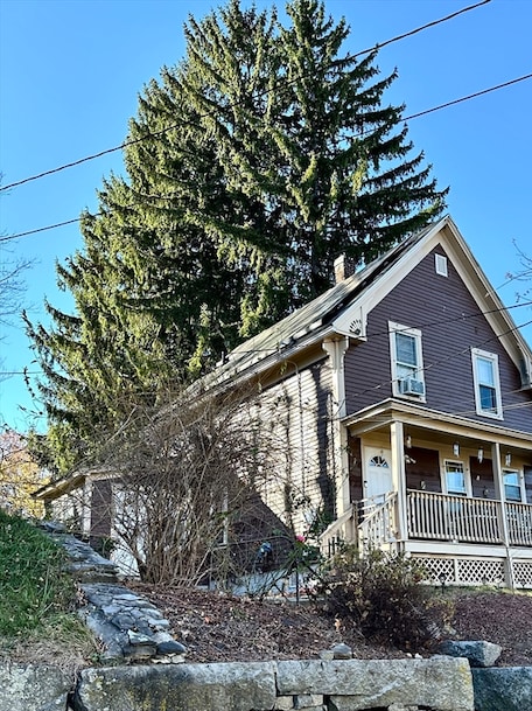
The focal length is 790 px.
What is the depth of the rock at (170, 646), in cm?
509.4
